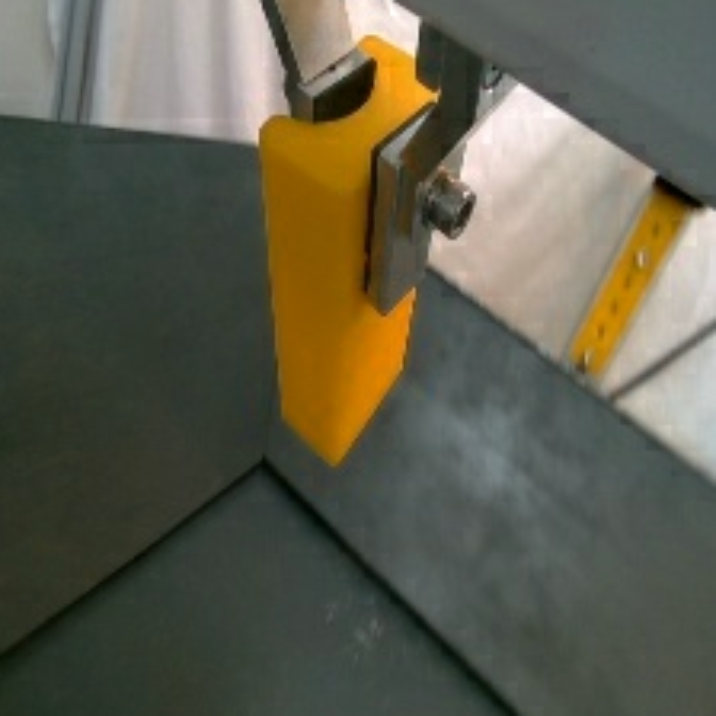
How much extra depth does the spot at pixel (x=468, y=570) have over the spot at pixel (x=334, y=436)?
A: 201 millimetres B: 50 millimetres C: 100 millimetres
A
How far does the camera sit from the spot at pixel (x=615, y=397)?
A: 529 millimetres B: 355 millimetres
A
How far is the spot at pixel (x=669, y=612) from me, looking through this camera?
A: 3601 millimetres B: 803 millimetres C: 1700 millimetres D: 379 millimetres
D
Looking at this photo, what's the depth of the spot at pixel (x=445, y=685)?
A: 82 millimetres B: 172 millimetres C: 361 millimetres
C
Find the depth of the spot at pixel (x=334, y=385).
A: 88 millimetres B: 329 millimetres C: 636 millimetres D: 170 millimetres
D
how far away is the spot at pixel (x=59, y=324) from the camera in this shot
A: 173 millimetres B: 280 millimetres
B
